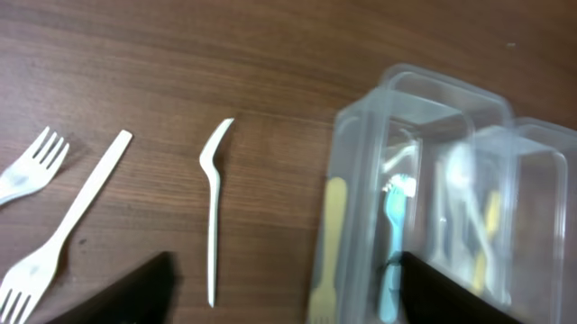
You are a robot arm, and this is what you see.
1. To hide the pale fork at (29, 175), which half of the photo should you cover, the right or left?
left
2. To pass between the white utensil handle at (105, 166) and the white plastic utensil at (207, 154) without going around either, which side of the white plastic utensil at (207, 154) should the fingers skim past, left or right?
left
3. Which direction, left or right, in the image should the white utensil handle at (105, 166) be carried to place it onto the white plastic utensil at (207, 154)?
right
